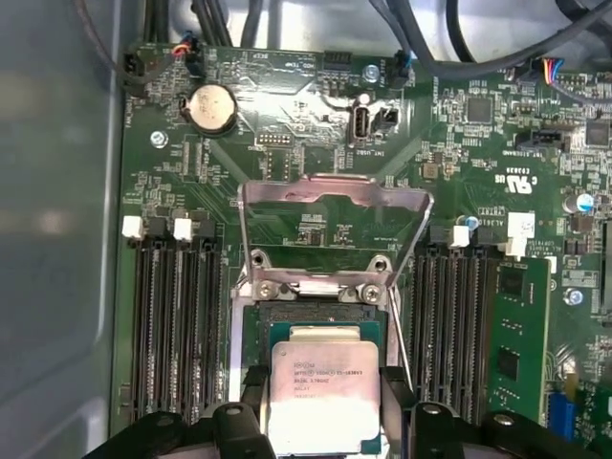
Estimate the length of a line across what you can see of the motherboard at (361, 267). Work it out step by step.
Real size ~ 14.5 cm
Endpoints: (361, 55), (361, 386)
Size in the image = 386 - 55 = 331 px
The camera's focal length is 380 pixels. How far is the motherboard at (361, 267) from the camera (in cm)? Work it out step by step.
Depth = focal length * real size / size in the image = 380 * 14.5 / 331 = 16.6 cm
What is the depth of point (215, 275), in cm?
16.8
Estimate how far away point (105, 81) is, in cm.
15.7
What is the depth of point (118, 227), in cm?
16.9
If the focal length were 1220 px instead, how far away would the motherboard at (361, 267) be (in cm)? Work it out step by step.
Depth = focal length * real size / size in the image = 1220 * 14.5 / 331 = 53.4 cm
